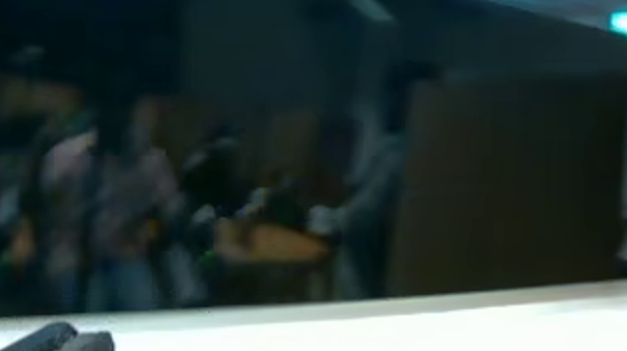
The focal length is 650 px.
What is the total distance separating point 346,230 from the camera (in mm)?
929

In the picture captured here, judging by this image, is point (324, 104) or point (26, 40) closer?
point (26, 40)

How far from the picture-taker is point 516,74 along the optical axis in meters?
1.044

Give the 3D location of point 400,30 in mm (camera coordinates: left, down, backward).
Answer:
(-133, -221, -971)

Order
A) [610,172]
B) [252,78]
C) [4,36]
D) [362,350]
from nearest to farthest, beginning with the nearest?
[4,36] → [362,350] → [252,78] → [610,172]

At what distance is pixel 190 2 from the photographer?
0.864 m

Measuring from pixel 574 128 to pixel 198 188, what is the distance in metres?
0.655

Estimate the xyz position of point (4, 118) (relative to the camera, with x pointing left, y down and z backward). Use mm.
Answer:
(334, -64, -764)

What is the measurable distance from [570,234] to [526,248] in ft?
0.336

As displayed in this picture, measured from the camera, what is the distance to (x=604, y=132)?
1120 mm

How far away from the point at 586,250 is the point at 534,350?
0.807 feet

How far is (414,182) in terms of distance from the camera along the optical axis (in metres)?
0.973

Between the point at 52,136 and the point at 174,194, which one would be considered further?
the point at 174,194

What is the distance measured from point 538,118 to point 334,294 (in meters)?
0.461

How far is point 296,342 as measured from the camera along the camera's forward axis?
784 millimetres

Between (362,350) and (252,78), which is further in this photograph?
(252,78)

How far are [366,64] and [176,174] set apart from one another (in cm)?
31.4

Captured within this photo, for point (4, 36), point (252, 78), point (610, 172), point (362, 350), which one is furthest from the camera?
point (610, 172)

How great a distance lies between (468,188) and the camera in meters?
1.008

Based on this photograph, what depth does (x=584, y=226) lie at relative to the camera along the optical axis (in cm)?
110.4

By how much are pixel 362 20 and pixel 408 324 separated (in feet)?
1.435

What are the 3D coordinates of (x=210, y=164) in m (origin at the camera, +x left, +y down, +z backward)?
(0.127, -0.015, -0.859)

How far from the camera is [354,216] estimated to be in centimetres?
93.4
